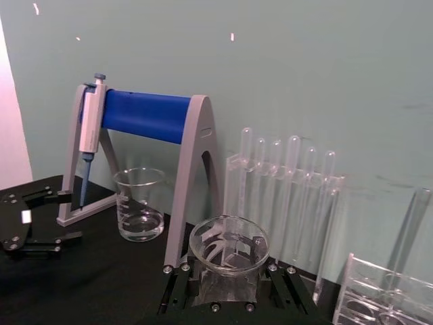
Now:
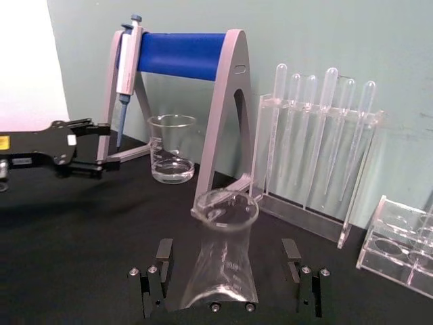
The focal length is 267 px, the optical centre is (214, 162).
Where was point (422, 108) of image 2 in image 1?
[378, 171]
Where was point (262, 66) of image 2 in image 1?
[228, 124]
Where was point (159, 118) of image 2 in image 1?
[126, 171]
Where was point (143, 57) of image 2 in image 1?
[108, 114]
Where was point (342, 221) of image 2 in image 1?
[314, 277]
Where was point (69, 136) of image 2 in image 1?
[23, 212]
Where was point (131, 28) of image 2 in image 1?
[94, 86]
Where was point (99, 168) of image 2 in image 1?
[58, 248]
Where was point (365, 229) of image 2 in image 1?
[337, 285]
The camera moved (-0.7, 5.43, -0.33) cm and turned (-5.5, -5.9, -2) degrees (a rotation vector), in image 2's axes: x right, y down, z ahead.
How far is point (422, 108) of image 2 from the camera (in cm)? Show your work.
Match in image 1: (378, 171)
Lens distortion: small
With the camera's turn undone = (378, 171) rotated by (5.5, 5.9, 2) degrees = (419, 152)
Parallax in y = 152 - 108 = 44 px
Pixels from centre = 152 - 162 = -10 px
Depth = (focal length × move down - pixels from centre × move ahead) / parallax = (267 × 5.43 - (-10) × (-0.33)) / 44 = (1449.81 - 3.3) / 44 = 1446.51 / 44 = 32.9 cm
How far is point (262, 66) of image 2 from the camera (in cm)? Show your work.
Match in image 1: (228, 124)
Lens distortion: small
With the camera's turn undone = (228, 124) rotated by (5.5, 5.9, 2) degrees = (258, 98)
Parallax in y = 98 - 66 = 32 px
Pixels from centre = 98 - 162 = -64 px
Depth = (focal length × move down - pixels from centre × move ahead) / parallax = (267 × 5.43 - (-64) × (-0.33)) / 32 = (1449.81 - 21.12) / 32 = 1428.69 / 32 = 44.6 cm
